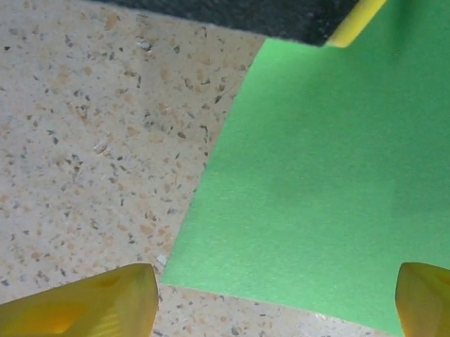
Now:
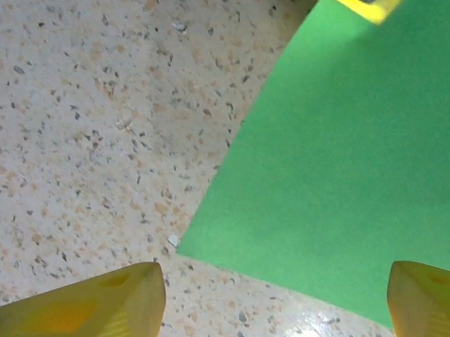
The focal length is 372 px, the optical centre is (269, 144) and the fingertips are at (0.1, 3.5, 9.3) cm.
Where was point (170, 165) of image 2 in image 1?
[151, 188]
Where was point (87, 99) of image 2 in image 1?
[62, 124]
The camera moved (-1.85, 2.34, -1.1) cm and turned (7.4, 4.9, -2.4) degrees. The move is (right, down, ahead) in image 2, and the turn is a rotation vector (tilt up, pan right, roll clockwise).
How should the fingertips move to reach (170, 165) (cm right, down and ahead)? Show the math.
In image 1: (151, 188)
Lens distortion: small
Corrected for the turn = (151, 188) rotated by (-7.4, -4.9, 2.4) degrees = (109, 234)
Disparity in y = 234 - 165 = 69 px
Pixels from centre = 234 - 144 = 90 px
Depth = (focal length * move down - pixels from centre * move ahead) / disparity = (372 * 2.34 - 90 * (-1.1)) / 69 = (870.48 - (-99)) / 69 = 969.48 / 69 = 14.1 cm
Right of the camera = (x - centre x) * depth / focal length = (170 - 269) * 14.1 / 372 = -3.8 cm
Down from the camera = (y - centre y) * depth / focal length = (165 - 144) * 14.1 / 372 = 0.8 cm
Offset = (right, down, depth) - fingertips = (-3.8, 0.8, 14.1) - (0.1, 3.5, 9.3) = (-3.9, -2.7, 4.8) cm
Would the fingertips close on that exact spot? no
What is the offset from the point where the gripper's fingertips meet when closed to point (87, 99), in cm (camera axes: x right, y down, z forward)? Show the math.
In image 1: (62, 124)
Lens distortion: small
Corrected for the turn = (62, 124) rotated by (-7.4, -4.9, 2.4) degrees = (18, 163)
Disparity in x = 18 - 87 = -69 px
Pixels from centre = 18 - 269 = -251 px
Depth = (focal length * move right - pixels from centre * move ahead) / disparity = (372 * (-1.85) - (-251) * (-1.1)) / (-69) = (-688.2 - 276.1) / (-69) = -964.3 / (-69) = 14.0 cm
Right of the camera = (x - centre x) * depth / focal length = (87 - 269) * 14.0 / 372 = -6.8 cm
Down from the camera = (y - centre y) * depth / focal length = (99 - 144) * 14.0 / 372 = -1.7 cm
Offset = (right, down, depth) - fingertips = (-6.8, -1.7, 14.0) - (0.1, 3.5, 9.3) = (-6.9, -5.2, 4.7) cm
Would the fingertips close on that exact spot? no
